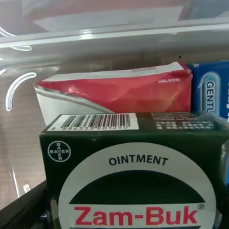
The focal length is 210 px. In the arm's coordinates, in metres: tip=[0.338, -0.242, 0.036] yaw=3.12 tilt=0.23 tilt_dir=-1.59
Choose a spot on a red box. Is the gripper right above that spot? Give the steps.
Red box: pixel (114, 92)
Going straight down, the gripper lands at: (125, 188)
Gap right in the picture ≈ -0.005 m
Gap up in the picture ≈ 0.044 m
Picture right, in the arm's axes = (cos(yaw), sin(yaw)) = (cos(3.12), sin(3.12)) = (-1.000, 0.022)
Picture up, in the arm's axes = (-sin(yaw), cos(yaw)) = (-0.022, -1.000)
Move = gap right * picture right + gap up * picture up = -0.005 * (-1.000, 0.022) + 0.044 * (-0.022, -1.000) = (0.004, -0.044) m
New position = tip + move = (0.338, -0.242) + (0.004, -0.044) = (0.342, -0.286) m
Length of the move = sqrt(0.004^2 + (-0.044)^2) = 0.044 m
Lined up (within 0.02 m)? 0.044 >= 0.02, so no
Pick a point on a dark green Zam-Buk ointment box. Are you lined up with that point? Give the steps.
Dark green Zam-Buk ointment box: pixel (136, 172)
Going straight down, the gripper lands at: (125, 188)
Gap right in the picture ≈ 0.004 m
Gap up in the picture ≈ 0.022 m
Picture right, in the arm's axes = (cos(yaw), sin(yaw)) = (cos(3.12), sin(3.12)) = (-1.000, 0.022)
Picture up, in the arm's axes = (-sin(yaw), cos(yaw)) = (-0.022, -1.000)
Move = gap right * picture right + gap up * picture up = 0.004 * (-1.000, 0.022) + 0.022 * (-0.022, -1.000) = (-0.004, -0.022) m
New position = tip + move = (0.338, -0.242) + (-0.004, -0.022) = (0.334, -0.264) m
Length of the move = sqrt((-0.004)^2 + (-0.022)^2) = 0.022 m
Lined up (within 0.02 m)? 0.022 >= 0.02, so no
